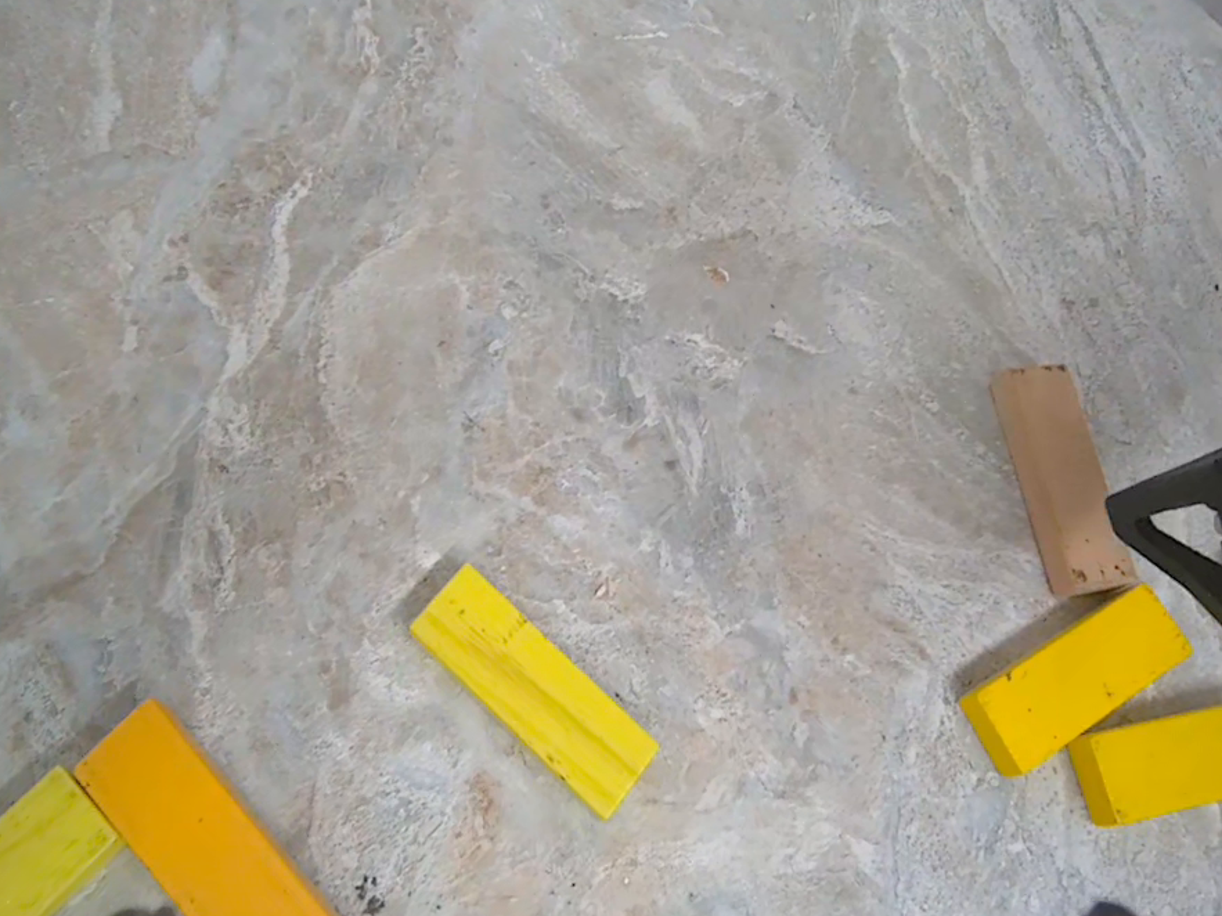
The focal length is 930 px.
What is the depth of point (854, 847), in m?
0.32
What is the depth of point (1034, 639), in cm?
36.0
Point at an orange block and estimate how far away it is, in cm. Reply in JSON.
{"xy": [148, 775], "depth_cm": 28.1}
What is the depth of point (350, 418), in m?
0.35
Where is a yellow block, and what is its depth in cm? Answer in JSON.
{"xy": [480, 637], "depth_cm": 31.2}
